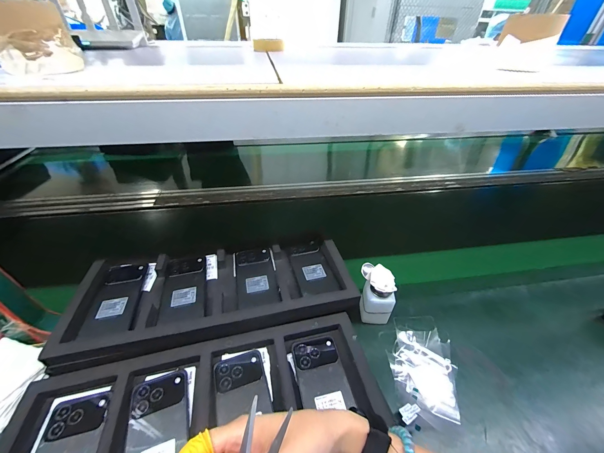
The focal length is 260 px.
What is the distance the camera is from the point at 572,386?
446 mm

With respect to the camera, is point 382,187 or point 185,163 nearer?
point 382,187

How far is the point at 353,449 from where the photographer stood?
0.719ft

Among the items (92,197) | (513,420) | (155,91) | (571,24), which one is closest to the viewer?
(155,91)

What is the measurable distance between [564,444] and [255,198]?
0.862 metres

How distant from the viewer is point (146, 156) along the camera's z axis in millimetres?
1198

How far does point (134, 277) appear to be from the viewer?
1.615ft

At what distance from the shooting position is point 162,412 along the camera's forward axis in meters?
0.351

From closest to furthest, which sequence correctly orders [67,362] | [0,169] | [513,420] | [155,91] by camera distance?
[155,91] < [67,362] < [513,420] < [0,169]

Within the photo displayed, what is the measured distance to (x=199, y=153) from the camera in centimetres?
124.9

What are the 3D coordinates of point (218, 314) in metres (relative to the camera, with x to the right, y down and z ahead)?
(-0.136, 0.144, 0.418)

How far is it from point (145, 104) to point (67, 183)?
174.4 centimetres

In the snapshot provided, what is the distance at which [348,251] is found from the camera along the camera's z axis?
0.832m

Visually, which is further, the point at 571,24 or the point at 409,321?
the point at 571,24

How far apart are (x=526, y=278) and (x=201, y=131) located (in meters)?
0.784

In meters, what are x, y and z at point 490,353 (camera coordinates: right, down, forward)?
(0.360, 0.243, 0.488)

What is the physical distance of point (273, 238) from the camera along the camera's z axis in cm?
86.9

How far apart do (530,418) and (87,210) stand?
1.167 metres

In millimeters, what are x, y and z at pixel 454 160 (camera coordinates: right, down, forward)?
(1220, -528, 2041)

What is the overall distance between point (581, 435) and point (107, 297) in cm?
79.2

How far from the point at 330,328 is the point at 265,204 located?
1.744ft

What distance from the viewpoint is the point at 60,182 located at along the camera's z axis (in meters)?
1.497

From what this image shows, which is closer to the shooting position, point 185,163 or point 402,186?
point 402,186
